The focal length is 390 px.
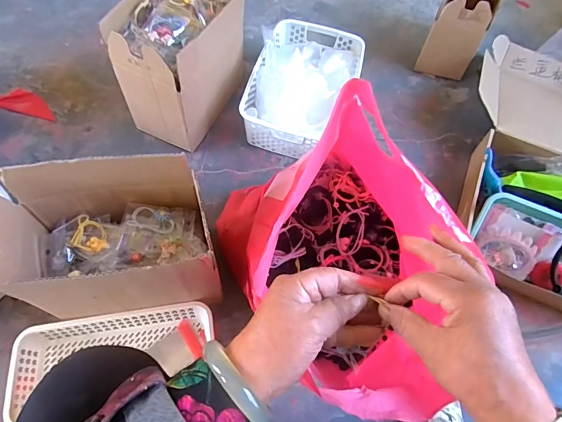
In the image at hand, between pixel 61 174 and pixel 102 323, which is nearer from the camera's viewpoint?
pixel 61 174

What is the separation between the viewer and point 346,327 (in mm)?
315

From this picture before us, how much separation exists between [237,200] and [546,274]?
516 mm

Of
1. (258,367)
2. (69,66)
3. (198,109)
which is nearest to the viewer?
(258,367)

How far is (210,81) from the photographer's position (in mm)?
694

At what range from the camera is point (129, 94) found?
0.673 metres

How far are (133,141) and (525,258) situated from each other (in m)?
0.717

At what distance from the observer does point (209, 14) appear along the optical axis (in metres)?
0.645

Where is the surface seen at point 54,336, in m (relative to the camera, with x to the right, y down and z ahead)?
(-0.330, 0.183, 0.562)

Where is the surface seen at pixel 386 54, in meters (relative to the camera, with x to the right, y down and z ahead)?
(0.255, -0.378, 0.929)

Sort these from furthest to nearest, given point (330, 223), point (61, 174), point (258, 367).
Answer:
point (330, 223) → point (61, 174) → point (258, 367)

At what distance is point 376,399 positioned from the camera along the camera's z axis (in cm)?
40.1

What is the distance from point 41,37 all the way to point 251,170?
0.588m

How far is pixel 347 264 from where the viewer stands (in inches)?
21.91

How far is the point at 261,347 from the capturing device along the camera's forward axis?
0.869ft

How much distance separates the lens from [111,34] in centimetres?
57.5

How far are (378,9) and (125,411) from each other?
3.508 feet

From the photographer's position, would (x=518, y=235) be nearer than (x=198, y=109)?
Yes

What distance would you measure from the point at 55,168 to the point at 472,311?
47.4 cm

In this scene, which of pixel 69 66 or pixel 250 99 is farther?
pixel 69 66

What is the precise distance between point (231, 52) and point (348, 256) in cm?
44.8

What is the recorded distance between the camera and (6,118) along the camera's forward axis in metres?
0.756

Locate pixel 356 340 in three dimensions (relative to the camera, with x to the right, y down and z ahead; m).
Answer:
(0.061, 0.104, 0.312)
